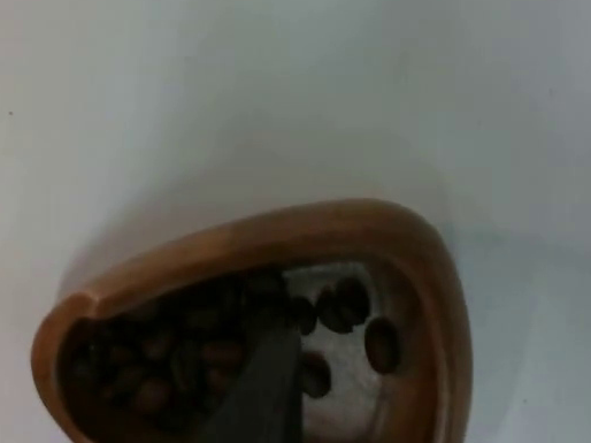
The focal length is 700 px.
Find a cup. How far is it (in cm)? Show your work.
Location: (400, 237)
Opposite edges: (43, 321), (468, 321)
Apparent size = 468 - 43 = 425 px
Real size: about 9.5 cm
Depth = focal length * real size / apparent size = 700 * 9.5 / 425 = 15.6 cm
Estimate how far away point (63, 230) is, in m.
0.171
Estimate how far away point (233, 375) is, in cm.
16.6
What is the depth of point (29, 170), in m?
0.170
